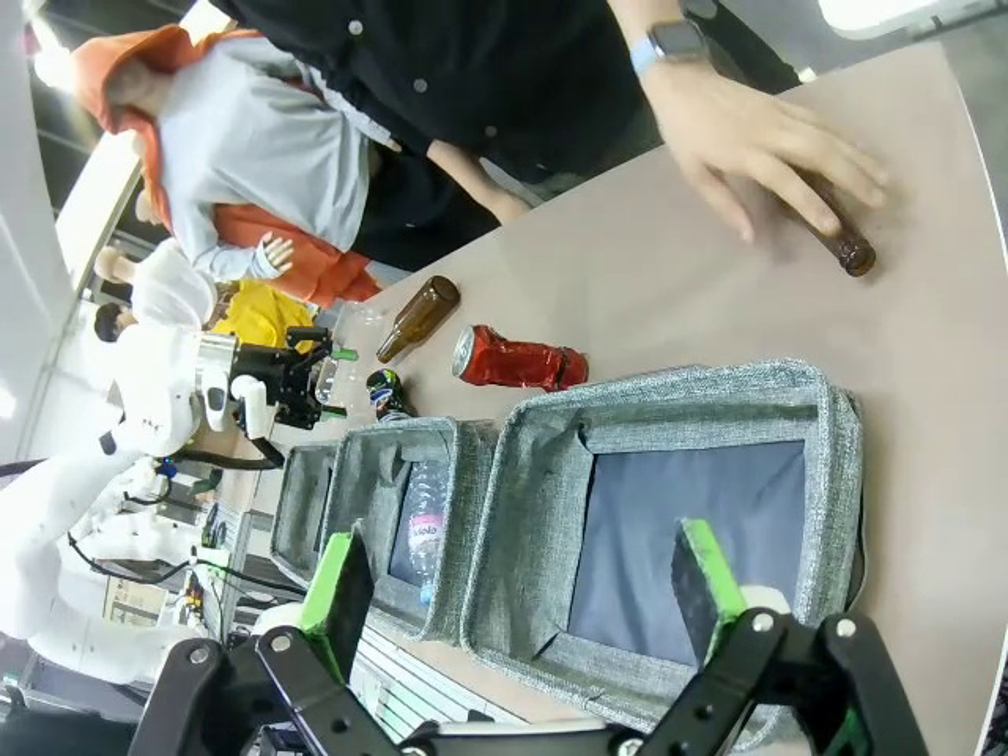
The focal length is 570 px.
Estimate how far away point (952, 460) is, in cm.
26.3
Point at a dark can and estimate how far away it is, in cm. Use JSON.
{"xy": [389, 402], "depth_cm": 83.8}
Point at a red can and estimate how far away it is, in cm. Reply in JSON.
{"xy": [489, 358], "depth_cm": 50.8}
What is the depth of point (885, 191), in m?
0.342
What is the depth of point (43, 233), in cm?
308.8
